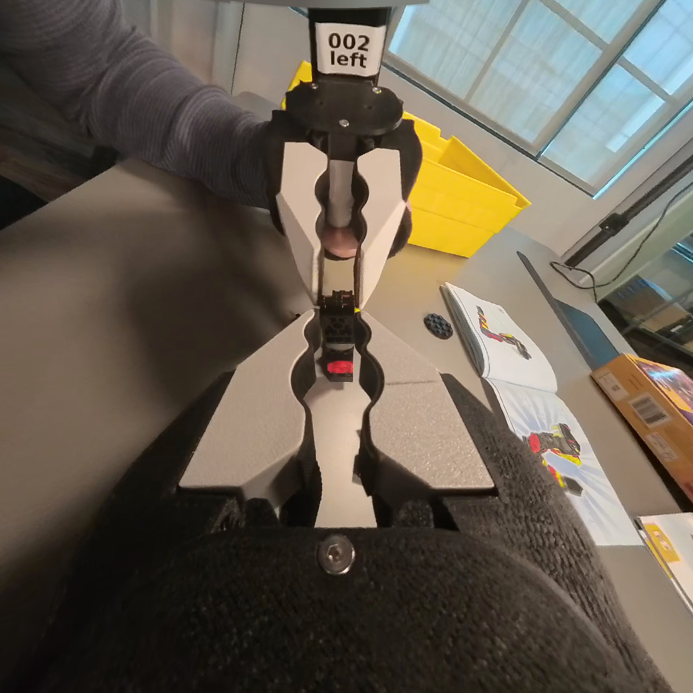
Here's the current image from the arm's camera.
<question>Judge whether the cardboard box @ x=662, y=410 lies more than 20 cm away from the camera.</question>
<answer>yes</answer>
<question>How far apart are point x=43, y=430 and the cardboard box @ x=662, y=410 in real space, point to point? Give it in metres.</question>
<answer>0.506 m</answer>
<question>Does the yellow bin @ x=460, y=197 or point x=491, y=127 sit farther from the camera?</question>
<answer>point x=491, y=127</answer>
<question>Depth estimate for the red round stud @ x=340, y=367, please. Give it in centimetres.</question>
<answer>15.5 cm</answer>
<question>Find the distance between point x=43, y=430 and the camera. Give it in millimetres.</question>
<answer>130 mm</answer>
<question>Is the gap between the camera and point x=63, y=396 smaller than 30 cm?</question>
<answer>yes</answer>
